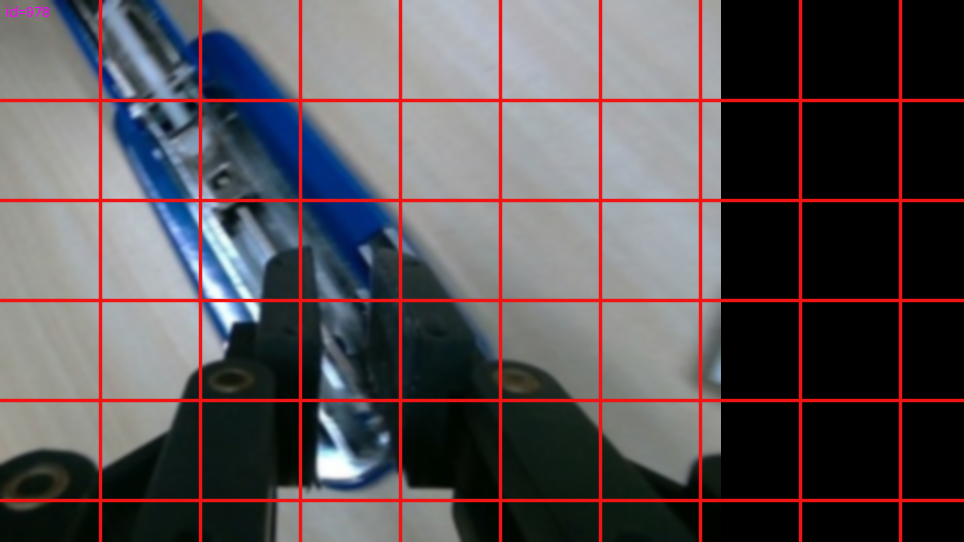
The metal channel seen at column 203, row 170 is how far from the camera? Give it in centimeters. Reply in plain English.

Around 13.2 centimeters.

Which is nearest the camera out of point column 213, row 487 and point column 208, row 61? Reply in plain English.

point column 213, row 487

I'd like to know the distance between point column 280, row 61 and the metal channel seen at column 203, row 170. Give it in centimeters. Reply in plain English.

Around 5.6 centimeters, point to point.

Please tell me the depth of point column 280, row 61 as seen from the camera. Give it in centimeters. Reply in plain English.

Looks like 16.8 centimeters.

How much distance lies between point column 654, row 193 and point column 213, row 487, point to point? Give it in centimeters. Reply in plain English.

It comes to 13.5 centimeters.

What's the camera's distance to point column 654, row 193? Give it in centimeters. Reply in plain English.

About 14.7 centimeters.

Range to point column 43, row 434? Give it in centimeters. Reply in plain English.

Somewhere near 16.3 centimeters.

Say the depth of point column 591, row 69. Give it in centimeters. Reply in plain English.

I'd estimate 15.4 centimeters.

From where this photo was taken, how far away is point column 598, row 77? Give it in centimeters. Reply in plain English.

Approximately 15.3 centimeters.

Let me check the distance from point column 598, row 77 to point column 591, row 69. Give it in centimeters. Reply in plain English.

approx 0.3 centimeters

